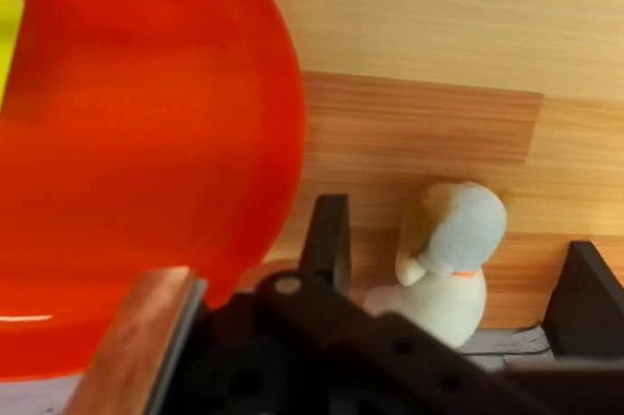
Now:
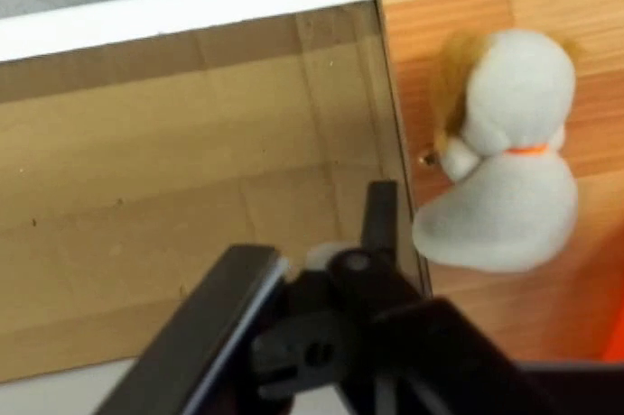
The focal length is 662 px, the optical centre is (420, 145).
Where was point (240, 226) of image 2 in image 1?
out of view
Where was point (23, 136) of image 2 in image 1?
out of view
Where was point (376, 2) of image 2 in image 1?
out of view
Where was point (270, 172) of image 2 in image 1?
out of view
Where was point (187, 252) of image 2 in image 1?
out of view
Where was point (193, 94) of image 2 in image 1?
out of view
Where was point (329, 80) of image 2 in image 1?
out of view
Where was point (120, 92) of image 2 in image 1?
out of view
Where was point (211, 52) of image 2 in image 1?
out of view
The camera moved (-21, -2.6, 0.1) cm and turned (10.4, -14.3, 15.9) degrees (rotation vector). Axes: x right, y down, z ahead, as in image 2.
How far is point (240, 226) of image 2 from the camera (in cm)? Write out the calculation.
Same point in image 1: out of view, so can't triangulate
Depth: about 28.5 cm
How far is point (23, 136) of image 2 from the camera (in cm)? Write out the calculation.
Same point in image 1: out of view, so can't triangulate
Depth: about 26.1 cm
